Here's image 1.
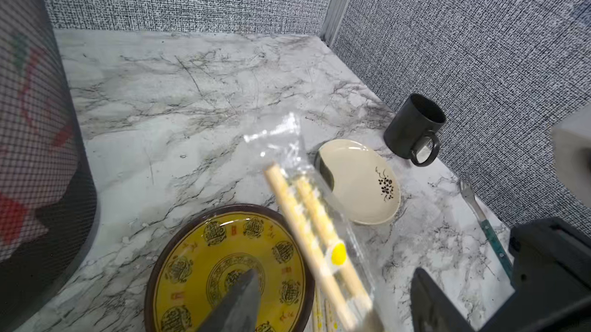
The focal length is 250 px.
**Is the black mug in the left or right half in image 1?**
right

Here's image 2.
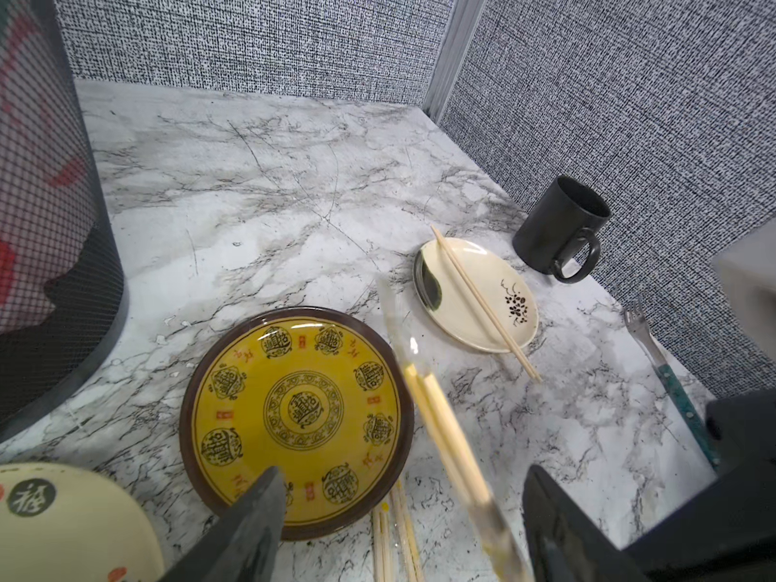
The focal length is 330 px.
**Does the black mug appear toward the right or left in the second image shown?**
right

